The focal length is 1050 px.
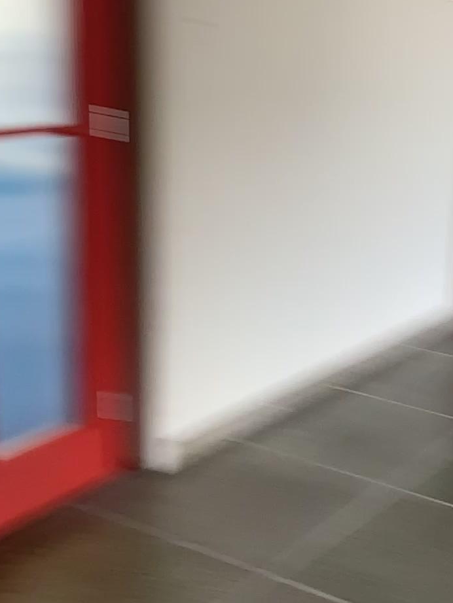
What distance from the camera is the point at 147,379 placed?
3.39 metres

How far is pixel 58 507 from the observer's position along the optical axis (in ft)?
10.2

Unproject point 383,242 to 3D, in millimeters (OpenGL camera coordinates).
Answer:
(688, 261, -4582)

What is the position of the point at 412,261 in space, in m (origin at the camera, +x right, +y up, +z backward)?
(0.87, 0.19, -4.89)

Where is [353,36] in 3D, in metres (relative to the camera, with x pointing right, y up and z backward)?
(0.49, 1.03, -4.07)

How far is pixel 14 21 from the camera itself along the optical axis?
2747 mm

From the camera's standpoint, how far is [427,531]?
9.83 feet

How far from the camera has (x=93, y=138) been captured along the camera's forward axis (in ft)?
9.98

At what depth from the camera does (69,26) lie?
2.92m

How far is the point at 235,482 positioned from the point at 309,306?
1019mm

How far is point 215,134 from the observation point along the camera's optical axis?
3.46 m

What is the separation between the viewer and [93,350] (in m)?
3.21

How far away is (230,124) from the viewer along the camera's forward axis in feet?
11.5
